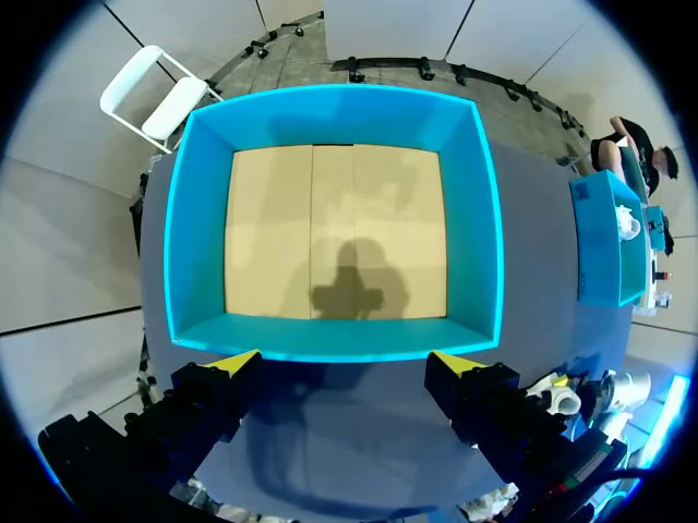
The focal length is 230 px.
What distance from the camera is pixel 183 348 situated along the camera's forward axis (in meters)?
0.341

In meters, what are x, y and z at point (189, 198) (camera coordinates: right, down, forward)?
(-0.201, -0.087, 0.235)

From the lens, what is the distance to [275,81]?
1.122 m

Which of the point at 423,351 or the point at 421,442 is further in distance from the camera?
the point at 421,442

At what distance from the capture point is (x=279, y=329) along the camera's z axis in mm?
279

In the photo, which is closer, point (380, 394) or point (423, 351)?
point (423, 351)

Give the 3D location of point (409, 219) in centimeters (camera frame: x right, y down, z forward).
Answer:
(9.6, -7.3, 34.0)

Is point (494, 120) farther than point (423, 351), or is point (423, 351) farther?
point (494, 120)

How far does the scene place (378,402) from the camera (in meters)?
0.345

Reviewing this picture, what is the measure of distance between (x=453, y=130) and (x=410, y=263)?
213mm

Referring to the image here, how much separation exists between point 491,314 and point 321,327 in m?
0.212

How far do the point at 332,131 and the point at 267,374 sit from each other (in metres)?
0.399

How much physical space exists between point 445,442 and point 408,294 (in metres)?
0.345

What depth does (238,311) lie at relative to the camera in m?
0.338

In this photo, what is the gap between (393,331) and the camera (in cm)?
27.9

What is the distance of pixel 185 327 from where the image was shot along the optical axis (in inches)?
8.96

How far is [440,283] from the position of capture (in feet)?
1.115
